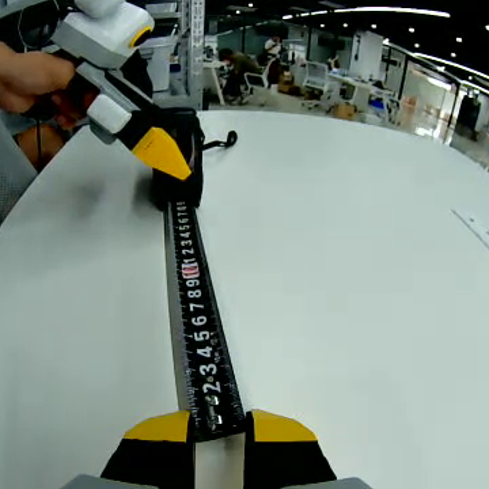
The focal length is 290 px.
Would the tape measure make it through a 1 cm-wide passage?
Options: No | Yes

No

